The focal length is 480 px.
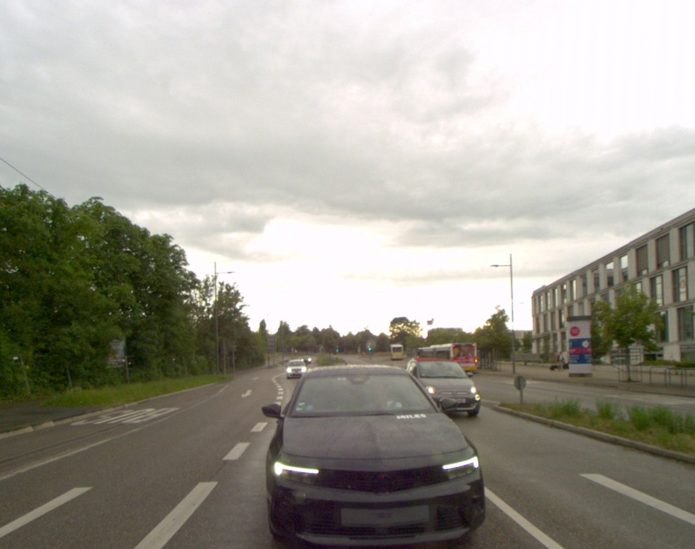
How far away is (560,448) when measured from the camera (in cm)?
827

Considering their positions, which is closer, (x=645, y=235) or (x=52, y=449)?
(x=52, y=449)

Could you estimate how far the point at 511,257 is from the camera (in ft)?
139

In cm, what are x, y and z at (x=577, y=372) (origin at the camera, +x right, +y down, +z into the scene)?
(1532, 681, 3207)

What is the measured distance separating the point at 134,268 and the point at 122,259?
1.05 meters

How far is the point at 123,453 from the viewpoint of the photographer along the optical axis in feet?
28.7

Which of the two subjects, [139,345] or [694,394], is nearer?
[694,394]

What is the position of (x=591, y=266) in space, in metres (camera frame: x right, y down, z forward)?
(34.76, -0.40, 71.55)

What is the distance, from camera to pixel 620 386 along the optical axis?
23.8m

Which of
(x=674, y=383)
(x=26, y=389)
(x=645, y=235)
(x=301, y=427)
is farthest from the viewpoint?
(x=645, y=235)

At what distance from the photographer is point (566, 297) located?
271ft

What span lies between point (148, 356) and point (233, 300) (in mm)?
32998

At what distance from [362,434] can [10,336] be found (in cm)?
2494

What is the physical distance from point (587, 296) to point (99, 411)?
2829 inches

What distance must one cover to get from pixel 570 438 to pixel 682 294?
5013cm

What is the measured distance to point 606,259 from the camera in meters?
66.8

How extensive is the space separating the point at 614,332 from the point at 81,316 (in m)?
28.3

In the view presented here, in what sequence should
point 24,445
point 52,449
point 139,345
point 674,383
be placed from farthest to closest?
point 139,345 → point 674,383 → point 24,445 → point 52,449

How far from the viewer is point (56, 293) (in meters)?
23.7

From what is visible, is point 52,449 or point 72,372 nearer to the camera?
point 52,449

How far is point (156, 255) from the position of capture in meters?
36.3

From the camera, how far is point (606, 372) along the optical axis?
35.3 metres

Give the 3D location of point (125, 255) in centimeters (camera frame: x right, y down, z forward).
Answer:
(-1538, -108, 3288)
